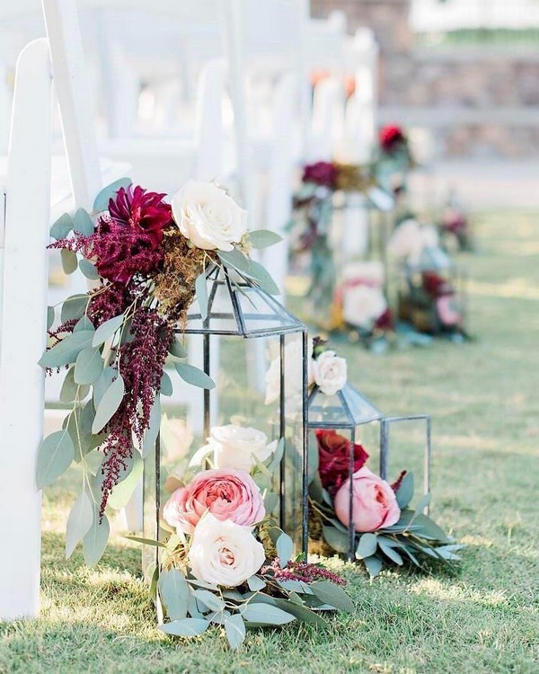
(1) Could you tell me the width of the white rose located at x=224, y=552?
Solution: Probably around 0.3 ft.
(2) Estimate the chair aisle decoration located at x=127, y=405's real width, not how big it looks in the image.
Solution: I'd put it at 1.0 ft.
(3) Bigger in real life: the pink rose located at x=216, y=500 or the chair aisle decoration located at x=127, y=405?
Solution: Probably the chair aisle decoration.
